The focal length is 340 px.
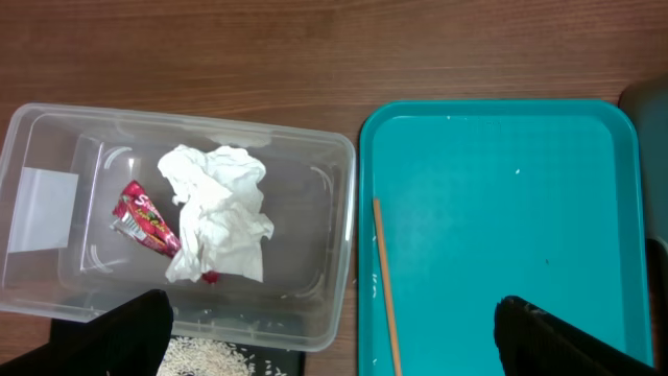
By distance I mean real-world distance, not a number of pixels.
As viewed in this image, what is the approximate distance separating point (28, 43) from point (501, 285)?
2.117 feet

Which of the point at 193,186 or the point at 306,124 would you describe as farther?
the point at 306,124

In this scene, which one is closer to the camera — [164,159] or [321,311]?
[164,159]

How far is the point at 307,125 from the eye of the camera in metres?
0.40

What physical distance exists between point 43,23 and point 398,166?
48.3 centimetres

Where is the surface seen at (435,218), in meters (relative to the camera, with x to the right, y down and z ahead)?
(0.113, 0.034, 0.382)

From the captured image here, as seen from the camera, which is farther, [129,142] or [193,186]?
[129,142]

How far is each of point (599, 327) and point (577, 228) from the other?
108mm

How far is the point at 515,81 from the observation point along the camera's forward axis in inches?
15.61

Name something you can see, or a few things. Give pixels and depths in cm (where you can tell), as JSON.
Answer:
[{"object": "white napkin", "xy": [218, 213], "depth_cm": 32.7}, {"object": "clear tub", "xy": [334, 188]}]

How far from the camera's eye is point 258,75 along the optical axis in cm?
41.0

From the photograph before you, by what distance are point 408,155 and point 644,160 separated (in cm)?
25.0

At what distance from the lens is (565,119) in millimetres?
387

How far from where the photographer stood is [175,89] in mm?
413

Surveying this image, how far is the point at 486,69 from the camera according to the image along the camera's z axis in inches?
15.72

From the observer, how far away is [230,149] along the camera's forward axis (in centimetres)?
36.3

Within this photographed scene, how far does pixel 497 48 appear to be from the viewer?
40.1 cm

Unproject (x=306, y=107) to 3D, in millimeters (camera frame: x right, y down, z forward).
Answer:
(-34, -97, 404)
